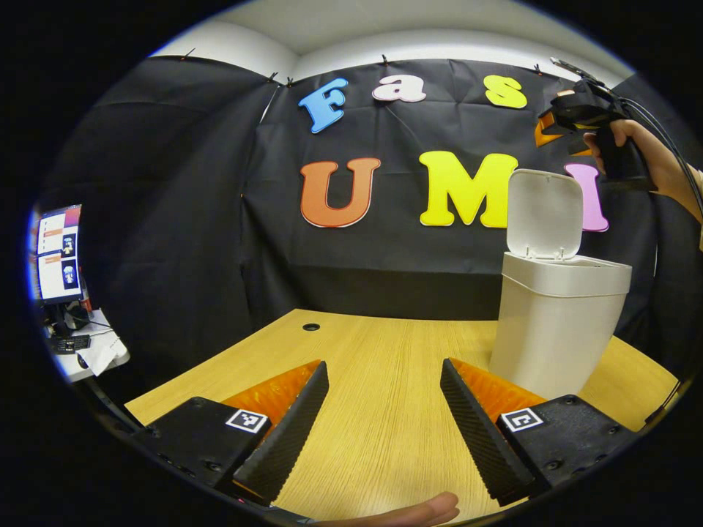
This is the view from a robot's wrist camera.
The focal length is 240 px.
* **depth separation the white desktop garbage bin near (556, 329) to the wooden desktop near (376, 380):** 179 millimeters.
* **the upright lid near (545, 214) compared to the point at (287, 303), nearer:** The upright lid near (545, 214).
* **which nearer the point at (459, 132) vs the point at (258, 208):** The point at (459, 132).
